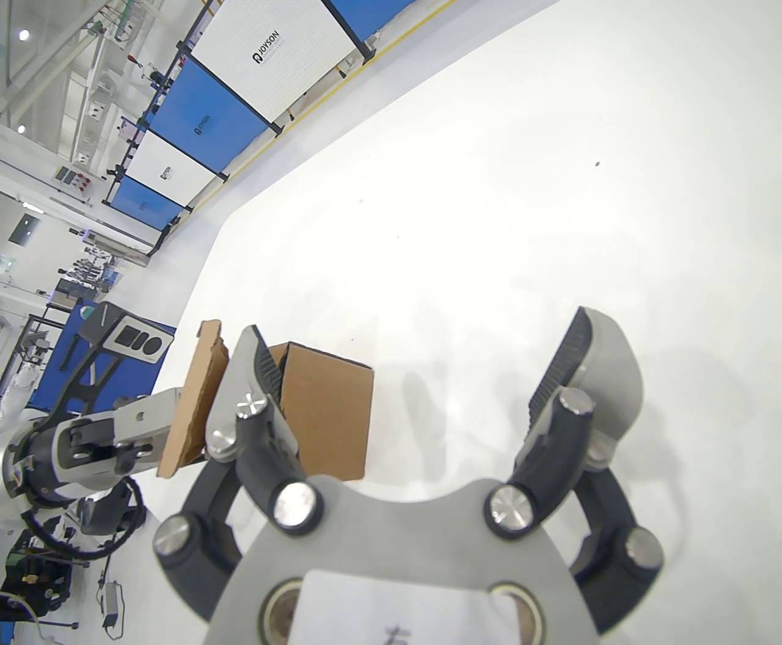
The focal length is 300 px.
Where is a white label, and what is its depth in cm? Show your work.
Pixel: (338, 608)
Edge pixels: (296, 607), (515, 607)
Size in pixels = 515 - 296 = 219 px
Physical size ≈ 3.4 cm
Depth = focal length · physical size / size in pixels = 300 · 3.4 / 219 = 4.7 cm
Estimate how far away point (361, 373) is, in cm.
22.9
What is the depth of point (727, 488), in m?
0.11
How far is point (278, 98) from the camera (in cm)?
323.4
